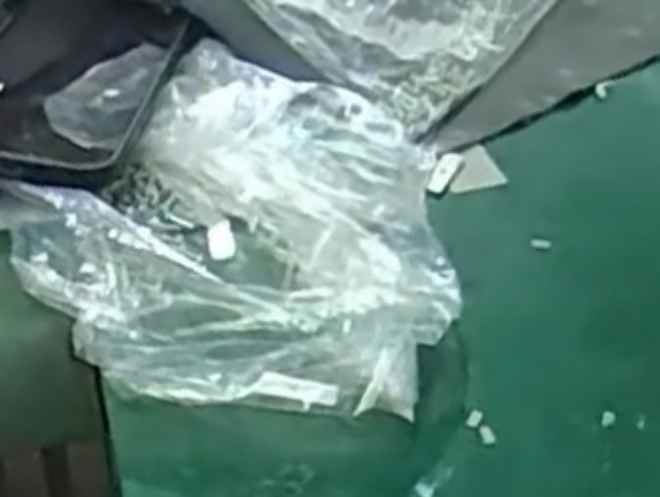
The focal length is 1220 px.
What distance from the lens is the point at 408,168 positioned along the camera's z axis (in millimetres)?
405

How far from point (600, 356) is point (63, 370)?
0.169m

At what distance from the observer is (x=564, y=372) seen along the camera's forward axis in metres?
0.389

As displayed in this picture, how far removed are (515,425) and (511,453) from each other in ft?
0.035

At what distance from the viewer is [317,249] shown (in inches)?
16.09

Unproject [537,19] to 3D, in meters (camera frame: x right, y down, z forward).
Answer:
(0.089, -0.099, 0.537)

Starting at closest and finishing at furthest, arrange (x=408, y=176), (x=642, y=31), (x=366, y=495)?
1. (x=366, y=495)
2. (x=408, y=176)
3. (x=642, y=31)

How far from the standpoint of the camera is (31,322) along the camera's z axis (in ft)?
1.270

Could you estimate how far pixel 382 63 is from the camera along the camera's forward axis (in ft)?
1.626

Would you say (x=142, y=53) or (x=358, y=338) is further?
(x=142, y=53)

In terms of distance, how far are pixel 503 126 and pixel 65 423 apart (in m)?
0.217

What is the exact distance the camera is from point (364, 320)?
1.208 feet

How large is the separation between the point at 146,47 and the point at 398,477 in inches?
11.20

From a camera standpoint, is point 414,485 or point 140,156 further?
point 140,156

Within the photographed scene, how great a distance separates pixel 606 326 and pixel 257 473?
0.422 feet

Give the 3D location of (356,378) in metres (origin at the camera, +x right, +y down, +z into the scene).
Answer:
(0.008, 0.039, 0.367)

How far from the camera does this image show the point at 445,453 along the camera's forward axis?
0.362 metres

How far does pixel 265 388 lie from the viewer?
14.53 inches

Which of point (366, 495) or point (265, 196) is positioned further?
point (265, 196)

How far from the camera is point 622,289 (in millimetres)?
419

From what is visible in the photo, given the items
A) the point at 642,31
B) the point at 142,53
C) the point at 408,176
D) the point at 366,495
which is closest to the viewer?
the point at 366,495

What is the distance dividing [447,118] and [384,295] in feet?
0.424

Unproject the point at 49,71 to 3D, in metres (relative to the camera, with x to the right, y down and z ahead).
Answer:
(-0.142, -0.090, 0.610)
